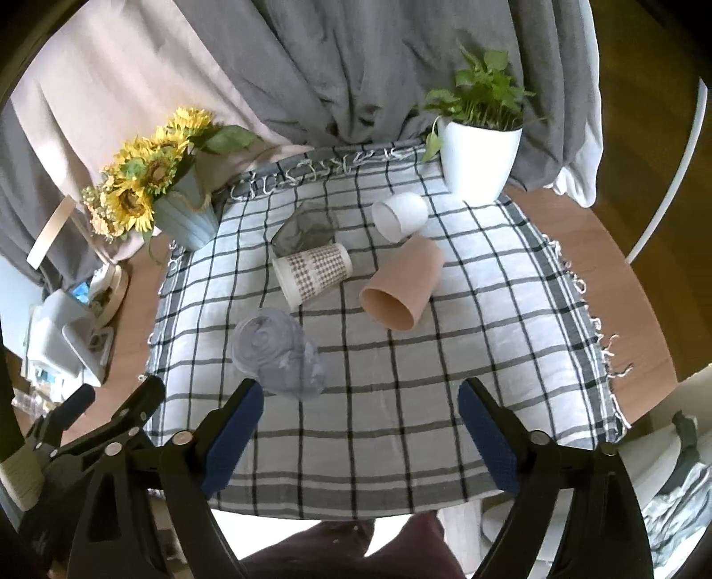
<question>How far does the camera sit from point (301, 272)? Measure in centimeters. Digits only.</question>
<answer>32.6</answer>
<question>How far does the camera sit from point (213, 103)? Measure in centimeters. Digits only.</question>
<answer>35.4</answer>
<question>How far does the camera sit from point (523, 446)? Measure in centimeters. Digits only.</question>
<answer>6.3</answer>
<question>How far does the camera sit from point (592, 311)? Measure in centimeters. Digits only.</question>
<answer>29.6</answer>
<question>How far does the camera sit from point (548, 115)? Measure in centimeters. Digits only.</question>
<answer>28.8</answer>
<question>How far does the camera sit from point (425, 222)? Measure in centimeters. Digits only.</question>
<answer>38.8</answer>
